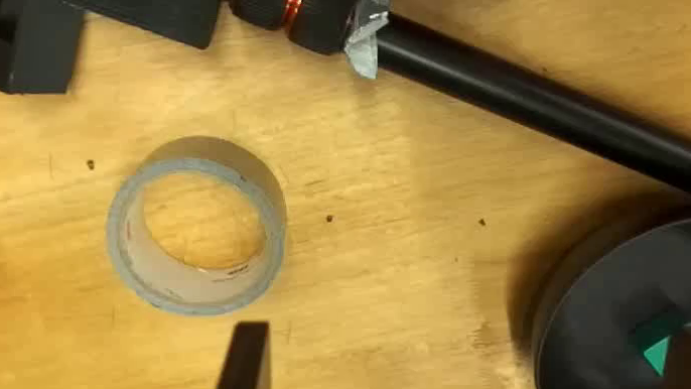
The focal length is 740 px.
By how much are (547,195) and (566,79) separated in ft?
0.224

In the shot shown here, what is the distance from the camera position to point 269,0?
36.0 cm

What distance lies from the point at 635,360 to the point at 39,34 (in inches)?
15.61

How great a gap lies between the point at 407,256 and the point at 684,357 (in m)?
0.306

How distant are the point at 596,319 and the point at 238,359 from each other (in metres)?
0.375

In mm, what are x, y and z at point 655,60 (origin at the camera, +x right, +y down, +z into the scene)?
(173, -74, 423)

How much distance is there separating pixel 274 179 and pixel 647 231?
204 millimetres

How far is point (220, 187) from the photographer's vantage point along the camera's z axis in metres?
0.434

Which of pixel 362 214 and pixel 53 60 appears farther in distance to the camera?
pixel 362 214

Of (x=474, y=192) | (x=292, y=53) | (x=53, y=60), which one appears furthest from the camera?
(x=474, y=192)

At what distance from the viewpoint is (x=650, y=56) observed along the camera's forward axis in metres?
0.422

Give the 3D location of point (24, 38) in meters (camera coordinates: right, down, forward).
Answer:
(-0.156, -0.075, 0.364)

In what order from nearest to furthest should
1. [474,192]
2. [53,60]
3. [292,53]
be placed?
[53,60] → [292,53] → [474,192]

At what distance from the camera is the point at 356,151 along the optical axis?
43.3cm

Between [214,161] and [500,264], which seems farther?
[500,264]

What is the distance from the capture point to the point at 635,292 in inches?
17.97

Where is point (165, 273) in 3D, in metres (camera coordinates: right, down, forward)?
(-0.105, 0.046, 0.427)

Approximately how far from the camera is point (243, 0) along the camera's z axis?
362 mm

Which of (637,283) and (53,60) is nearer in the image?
(53,60)

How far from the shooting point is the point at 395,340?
474 mm

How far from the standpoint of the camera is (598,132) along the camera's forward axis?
390 millimetres

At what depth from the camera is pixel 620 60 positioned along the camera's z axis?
0.423m

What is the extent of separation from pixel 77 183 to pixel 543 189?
0.275 metres
